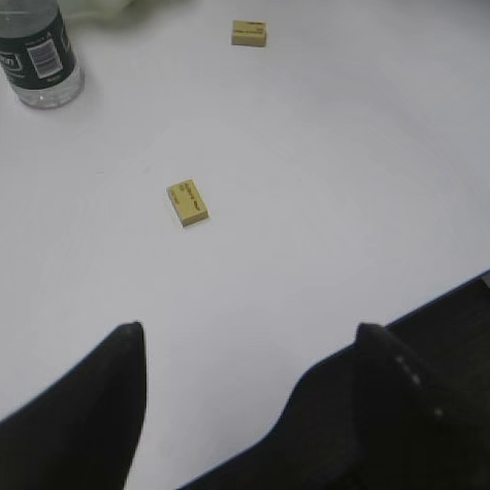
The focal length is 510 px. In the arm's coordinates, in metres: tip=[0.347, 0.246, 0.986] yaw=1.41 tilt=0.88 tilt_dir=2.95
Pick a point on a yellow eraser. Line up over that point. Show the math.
Yellow eraser: pixel (185, 195)
Where the gripper would land: (230, 451)
Offset right in the image ≈ -0.037 m
Offset up in the image ≈ 0.176 m
Image right, in the arm's axes = (cos(yaw), sin(yaw)) = (cos(1.41), sin(1.41)) = (0.160, 0.987)
Image up, in the arm's axes = (-sin(yaw), cos(yaw)) = (-0.987, 0.160)
Move = offset right × image right + offset up × image up = -0.037 × (0.160, 0.987) + 0.176 × (-0.987, 0.160) = (-0.180, -0.008) m
Target = tip + move = (0.347, 0.246) + (-0.180, -0.008) = (0.167, 0.238) m
Length of the move = √((-0.180)² + (-0.008)²) = 0.180 m
Lined up before the move (within 0.02 m)? 0.180 ≥ 0.02, so no
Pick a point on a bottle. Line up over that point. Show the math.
Bottle: pixel (22, 25)
Where the gripper would land: (230, 451)
Offset right in the image ≈ -0.155 m
Offset up in the image ≈ 0.275 m
Image right, in the arm's axes = (cos(yaw), sin(yaw)) = (cos(1.41), sin(1.41)) = (0.160, 0.987)
Image up, in the arm's axes = (-sin(yaw), cos(yaw)) = (-0.987, 0.160)
Move = offset right × image right + offset up × image up = -0.155 × (0.160, 0.987) + 0.275 × (-0.987, 0.160) = (-0.296, -0.109) m
Target = tip + move = (0.347, 0.246) + (-0.296, -0.109) = (0.051, 0.137) m
Length of the move = √((-0.296)² + (-0.109)²) = 0.315 m
Lined up before the move (within 0.02 m)? 0.315 ≥ 0.02, so no
